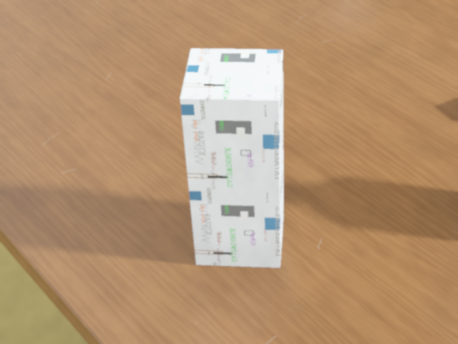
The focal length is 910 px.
Operator: Please verify whether the lens is less than 500 millimeters from the box near <235, 155>.
Robot: No.
Operator: Let me know the depth of pixel <235, 137>. Tell me briefly.
Robot: Looks like 727 millimeters.
Operator: What's the range from the camera to pixel <200, 263>? Tell me briefly.
Robot: Looks like 828 millimeters.
Operator: What distance separates pixel <225, 175> from the camera? Tell me briefly.
Robot: Somewhere near 754 millimeters.
Operator: What distance separates pixel <275, 150> from the camera? Tell me briefly.
Robot: About 732 millimeters from the camera.
